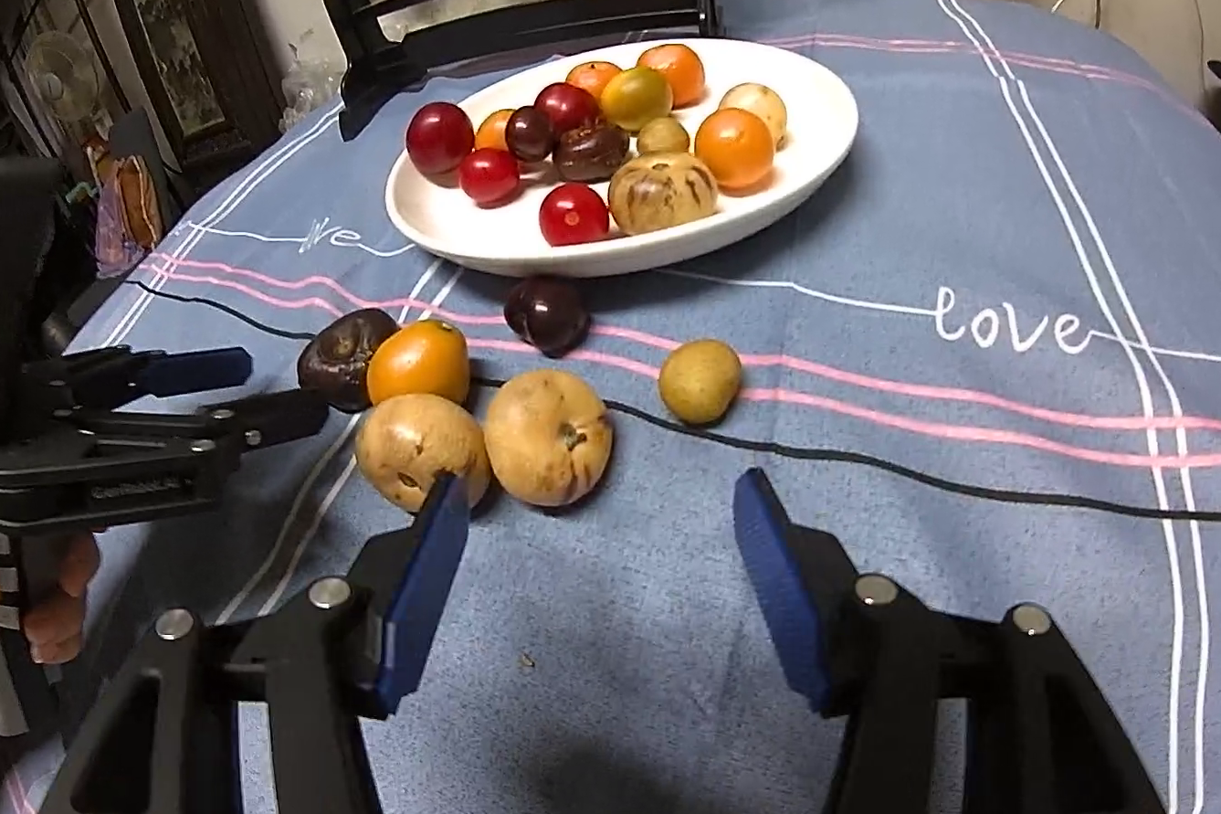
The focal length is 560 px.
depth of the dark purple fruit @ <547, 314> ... 208 mm
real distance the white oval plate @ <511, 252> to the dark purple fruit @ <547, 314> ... 27 mm
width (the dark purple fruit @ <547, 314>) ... 33 mm
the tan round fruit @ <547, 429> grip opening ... 38 mm
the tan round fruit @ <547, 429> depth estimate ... 160 mm
